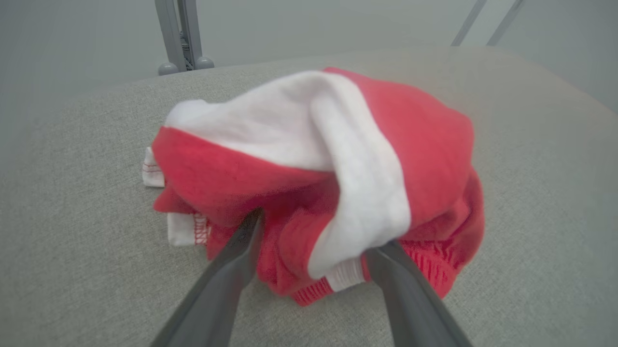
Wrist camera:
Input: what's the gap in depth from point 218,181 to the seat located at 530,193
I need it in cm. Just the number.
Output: 13.1
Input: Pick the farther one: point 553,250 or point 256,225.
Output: point 553,250
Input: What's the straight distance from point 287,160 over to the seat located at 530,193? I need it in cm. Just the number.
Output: 25.2
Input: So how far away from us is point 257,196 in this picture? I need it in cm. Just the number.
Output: 8.8
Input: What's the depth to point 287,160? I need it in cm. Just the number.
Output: 8.1
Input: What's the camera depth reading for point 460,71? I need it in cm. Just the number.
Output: 34.7
